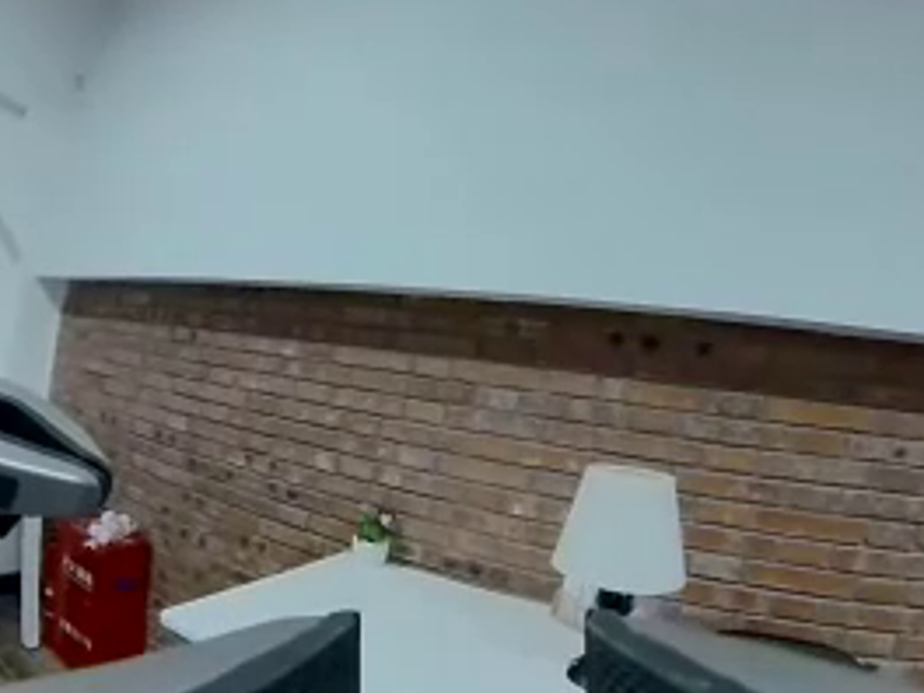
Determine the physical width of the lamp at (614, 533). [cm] About 19.4 centimetres
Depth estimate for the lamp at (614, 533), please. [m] About 0.753 metres
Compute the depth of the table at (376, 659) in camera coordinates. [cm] About 79.0 centimetres
